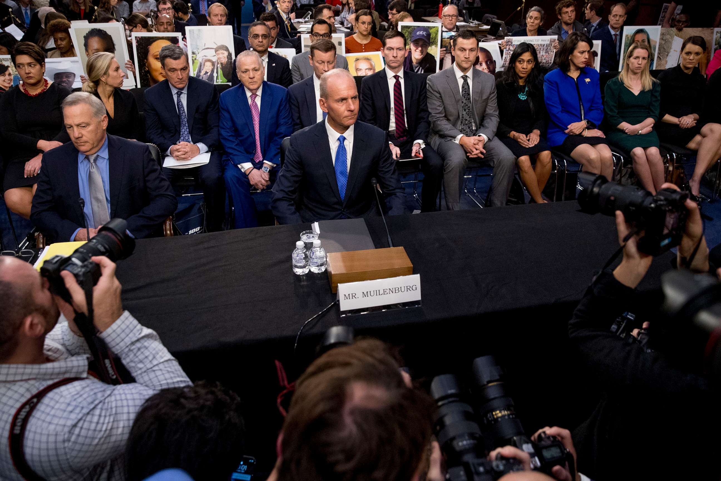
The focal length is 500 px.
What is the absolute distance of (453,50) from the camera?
4.24 metres

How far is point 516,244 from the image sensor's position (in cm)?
217

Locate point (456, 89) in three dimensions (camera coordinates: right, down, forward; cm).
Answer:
(77, -122, 399)

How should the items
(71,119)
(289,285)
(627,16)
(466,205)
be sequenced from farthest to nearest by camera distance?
(627,16) → (466,205) → (71,119) → (289,285)

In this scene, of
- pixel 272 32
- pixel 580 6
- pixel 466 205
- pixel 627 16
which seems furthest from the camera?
pixel 580 6

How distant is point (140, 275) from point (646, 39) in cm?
495

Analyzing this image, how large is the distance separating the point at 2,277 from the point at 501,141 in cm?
367

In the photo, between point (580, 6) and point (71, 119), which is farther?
point (580, 6)

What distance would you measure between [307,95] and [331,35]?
4.60 ft

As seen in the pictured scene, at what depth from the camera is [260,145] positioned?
12.5ft

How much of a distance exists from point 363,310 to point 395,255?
261 millimetres

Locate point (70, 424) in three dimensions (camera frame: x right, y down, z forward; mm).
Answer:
(-607, 386, 1040)

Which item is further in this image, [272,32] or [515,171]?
[272,32]

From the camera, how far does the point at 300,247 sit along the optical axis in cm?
198

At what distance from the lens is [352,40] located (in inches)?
232

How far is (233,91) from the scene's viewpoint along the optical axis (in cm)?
375

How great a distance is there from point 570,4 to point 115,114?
5.40 metres

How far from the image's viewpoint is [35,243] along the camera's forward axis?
319 centimetres

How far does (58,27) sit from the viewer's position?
15.6 feet

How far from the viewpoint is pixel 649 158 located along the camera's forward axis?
4.02m

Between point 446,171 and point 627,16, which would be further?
point 627,16

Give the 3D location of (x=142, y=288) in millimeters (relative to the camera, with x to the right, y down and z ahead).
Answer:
(-815, 179, 1860)

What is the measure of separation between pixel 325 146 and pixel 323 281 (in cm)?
116
